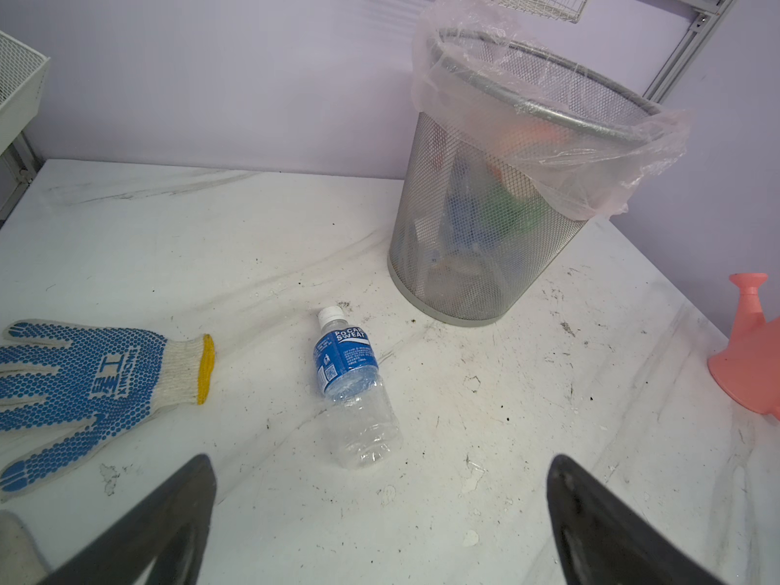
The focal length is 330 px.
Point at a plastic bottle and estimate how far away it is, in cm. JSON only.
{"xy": [335, 348], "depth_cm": 33.9}
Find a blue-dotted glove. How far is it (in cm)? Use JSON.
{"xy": [91, 379], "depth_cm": 32.1}
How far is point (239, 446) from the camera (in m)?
0.32
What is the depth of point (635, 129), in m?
0.27
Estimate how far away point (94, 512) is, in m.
0.26
